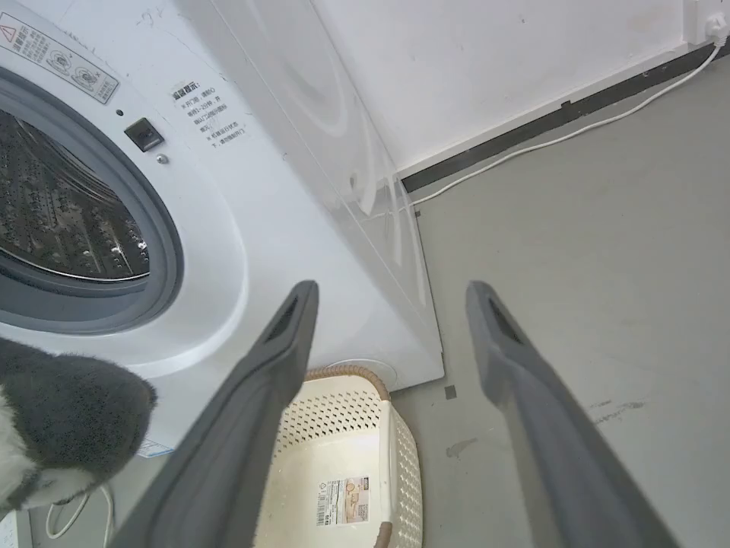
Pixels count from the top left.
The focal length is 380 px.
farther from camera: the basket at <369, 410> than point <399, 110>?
no
